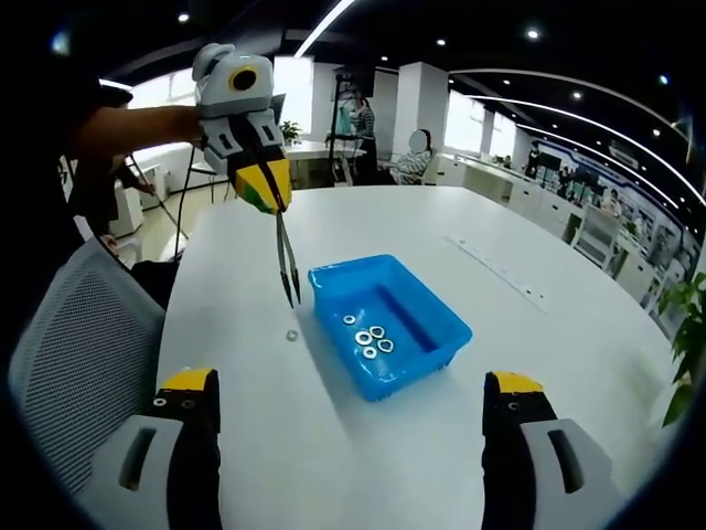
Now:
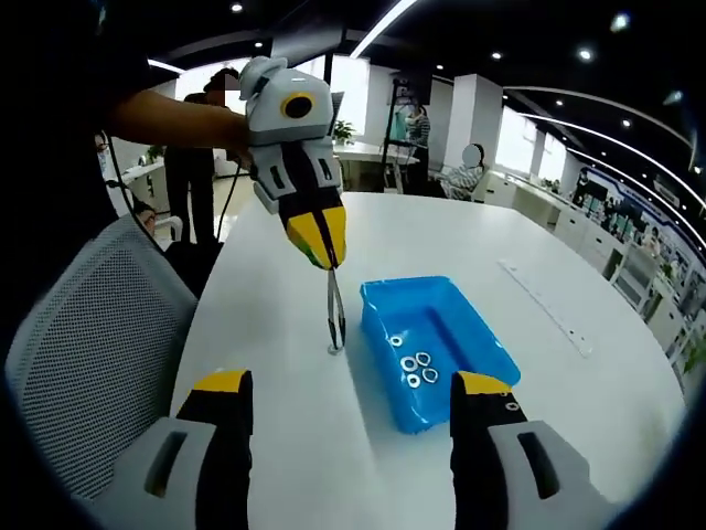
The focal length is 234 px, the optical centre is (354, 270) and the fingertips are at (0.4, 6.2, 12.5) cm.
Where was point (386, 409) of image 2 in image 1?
[348, 381]
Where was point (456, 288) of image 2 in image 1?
[400, 264]
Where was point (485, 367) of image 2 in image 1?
[438, 331]
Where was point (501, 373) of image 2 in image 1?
[454, 335]
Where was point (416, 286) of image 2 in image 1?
[362, 267]
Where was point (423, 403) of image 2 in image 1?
[382, 371]
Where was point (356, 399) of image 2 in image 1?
[318, 377]
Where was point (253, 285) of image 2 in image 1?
[213, 291]
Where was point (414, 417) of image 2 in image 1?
[375, 385]
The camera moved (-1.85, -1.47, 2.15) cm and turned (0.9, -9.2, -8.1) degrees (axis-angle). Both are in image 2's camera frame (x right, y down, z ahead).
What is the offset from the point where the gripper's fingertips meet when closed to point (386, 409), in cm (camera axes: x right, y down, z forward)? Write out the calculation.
Match in image 1: (348, 381)
Lens distortion: too large to triangulate
Depth by eye ≈ 19.1 cm
Right of the camera ≈ 3.0 cm
Down from the camera ≈ 13.1 cm
Offset = (right, down, depth) − fingertips = (3.0, 13.1, 19.1) − (0.4, 6.2, 12.5) = (2.6, 6.9, 6.6) cm
Is that point where the fingertips would close? no
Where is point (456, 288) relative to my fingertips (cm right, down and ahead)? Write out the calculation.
Match in image 1: (400, 264)
Lens distortion: too large to triangulate
Depth by eye ≈ 27.0 cm
Right of the camera ≈ 12.6 cm
Down from the camera ≈ 2.3 cm
Offset = (right, down, depth) − fingertips = (12.6, 2.3, 27.0) − (0.4, 6.2, 12.5) = (12.2, -3.9, 14.5) cm
Is that point where the fingertips would close? no
